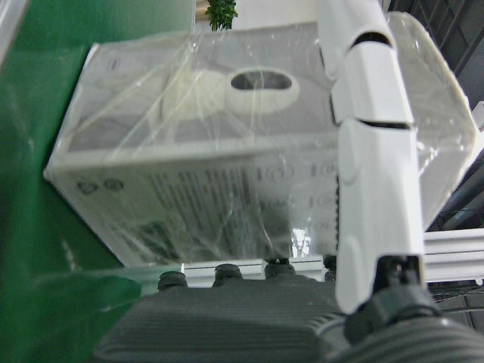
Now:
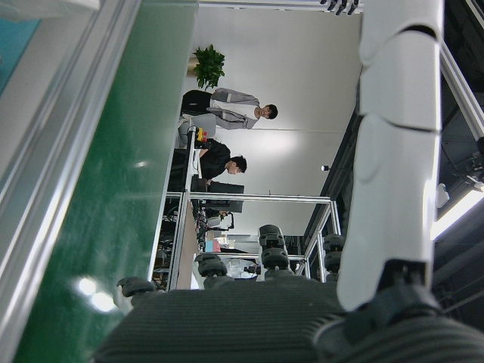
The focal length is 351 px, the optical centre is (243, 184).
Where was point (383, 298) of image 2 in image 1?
on the gripper
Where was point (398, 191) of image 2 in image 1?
moved
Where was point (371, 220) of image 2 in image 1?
moved
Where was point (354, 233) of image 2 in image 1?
moved
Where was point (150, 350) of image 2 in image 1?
on the gripper
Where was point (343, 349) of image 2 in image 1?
on the gripper
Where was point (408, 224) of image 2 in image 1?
moved
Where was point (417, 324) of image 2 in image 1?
on the gripper
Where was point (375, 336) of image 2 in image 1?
on the gripper
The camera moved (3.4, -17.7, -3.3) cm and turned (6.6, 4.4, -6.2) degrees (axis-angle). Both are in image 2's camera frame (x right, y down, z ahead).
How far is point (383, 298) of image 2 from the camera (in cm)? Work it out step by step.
In image 1: it moves with the camera, so can't triangulate
Depth: about 10.8 cm
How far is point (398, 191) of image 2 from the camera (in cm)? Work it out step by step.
In image 1: it moved, so can't triangulate
Depth: about 11.4 cm
